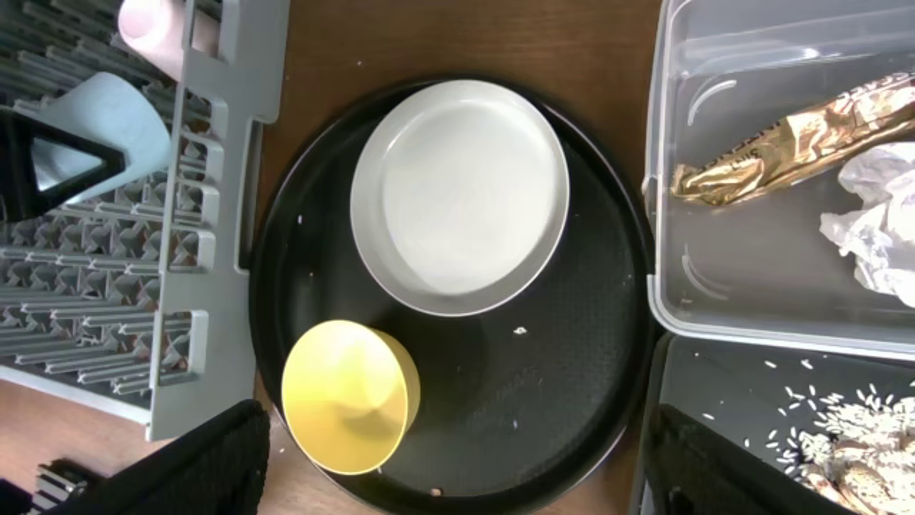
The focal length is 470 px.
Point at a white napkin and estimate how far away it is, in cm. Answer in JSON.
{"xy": [872, 233], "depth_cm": 24.1}
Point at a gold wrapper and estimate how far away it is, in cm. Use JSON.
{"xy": [827, 133], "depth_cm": 27.2}
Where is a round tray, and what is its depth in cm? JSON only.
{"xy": [532, 366], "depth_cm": 35.6}
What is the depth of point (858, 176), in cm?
26.2
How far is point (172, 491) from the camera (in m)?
0.065
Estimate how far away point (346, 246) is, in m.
0.429
